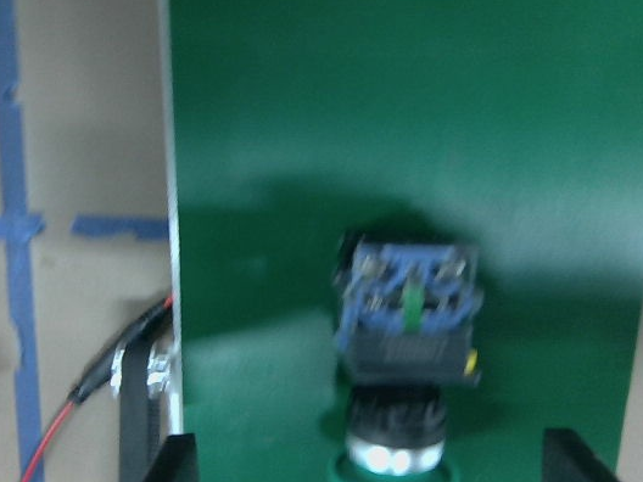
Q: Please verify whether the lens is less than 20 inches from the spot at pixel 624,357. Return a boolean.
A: true
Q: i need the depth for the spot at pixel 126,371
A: 7.9 inches
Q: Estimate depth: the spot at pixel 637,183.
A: 6.8 inches
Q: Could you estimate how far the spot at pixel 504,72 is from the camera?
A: 6.4 inches
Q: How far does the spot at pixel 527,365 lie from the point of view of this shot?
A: 7.2 inches
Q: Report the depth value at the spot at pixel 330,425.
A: 7.1 inches
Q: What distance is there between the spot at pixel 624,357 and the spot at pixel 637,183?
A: 2.3 inches
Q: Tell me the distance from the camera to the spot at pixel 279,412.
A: 7.0 inches
